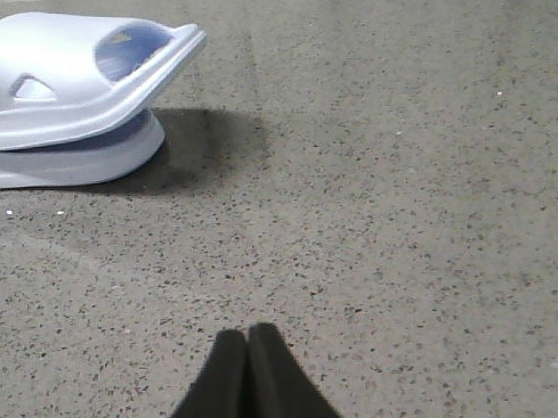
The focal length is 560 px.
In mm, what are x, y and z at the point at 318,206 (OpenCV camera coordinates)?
(22, -1, 313)

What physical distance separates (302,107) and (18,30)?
0.188m

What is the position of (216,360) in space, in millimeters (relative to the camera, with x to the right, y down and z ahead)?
(-11, 26, 96)

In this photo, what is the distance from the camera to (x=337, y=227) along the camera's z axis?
0.298 metres

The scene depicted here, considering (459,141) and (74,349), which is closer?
(74,349)

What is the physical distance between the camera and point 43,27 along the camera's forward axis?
0.313 metres

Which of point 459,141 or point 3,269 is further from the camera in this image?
point 459,141

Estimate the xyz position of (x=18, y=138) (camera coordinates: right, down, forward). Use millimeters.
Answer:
(-153, -41, 322)

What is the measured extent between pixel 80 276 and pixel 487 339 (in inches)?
7.93

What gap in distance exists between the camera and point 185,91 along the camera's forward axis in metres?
0.445

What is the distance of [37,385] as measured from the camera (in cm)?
24.4

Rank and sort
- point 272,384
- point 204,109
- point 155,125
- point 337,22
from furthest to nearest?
point 337,22, point 204,109, point 155,125, point 272,384

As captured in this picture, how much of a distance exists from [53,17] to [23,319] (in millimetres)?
176

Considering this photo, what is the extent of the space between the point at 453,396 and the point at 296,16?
0.405 m

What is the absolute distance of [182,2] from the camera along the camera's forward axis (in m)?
0.604

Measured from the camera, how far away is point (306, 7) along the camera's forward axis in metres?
0.542

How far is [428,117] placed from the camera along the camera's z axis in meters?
0.366

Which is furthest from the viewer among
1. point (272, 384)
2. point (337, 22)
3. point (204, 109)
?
point (337, 22)

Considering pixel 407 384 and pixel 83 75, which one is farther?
pixel 83 75

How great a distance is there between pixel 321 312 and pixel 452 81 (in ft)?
0.724

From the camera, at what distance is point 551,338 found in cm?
23.0

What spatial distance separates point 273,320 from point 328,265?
0.042 m

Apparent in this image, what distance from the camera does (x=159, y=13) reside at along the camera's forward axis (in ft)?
1.936
